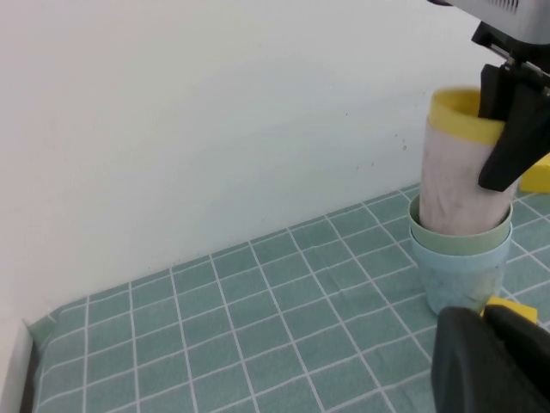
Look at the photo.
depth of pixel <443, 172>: 0.361 m
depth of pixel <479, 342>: 0.095 m
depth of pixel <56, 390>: 0.493 m
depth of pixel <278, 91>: 0.552 m
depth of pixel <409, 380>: 0.417 m
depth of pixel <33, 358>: 0.580 m
